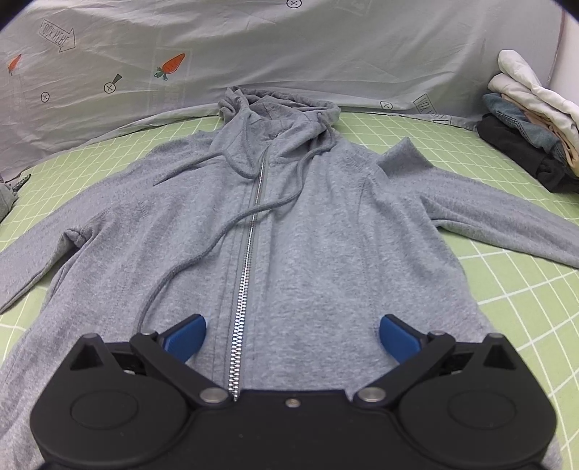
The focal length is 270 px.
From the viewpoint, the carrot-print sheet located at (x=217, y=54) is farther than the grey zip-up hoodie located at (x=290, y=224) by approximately one hundred eighty-five millimetres.
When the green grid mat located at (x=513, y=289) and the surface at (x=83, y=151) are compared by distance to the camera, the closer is the green grid mat located at (x=513, y=289).
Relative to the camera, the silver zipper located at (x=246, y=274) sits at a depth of one hundred seventy-three millimetres.
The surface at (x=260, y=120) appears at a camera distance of three hundred thirty-eight millimetres.
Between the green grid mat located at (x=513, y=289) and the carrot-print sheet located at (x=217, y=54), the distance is five hundred seventy-three millimetres.
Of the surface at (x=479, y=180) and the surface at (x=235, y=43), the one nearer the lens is the surface at (x=479, y=180).
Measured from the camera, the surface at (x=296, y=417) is forty-nine millimetres away.
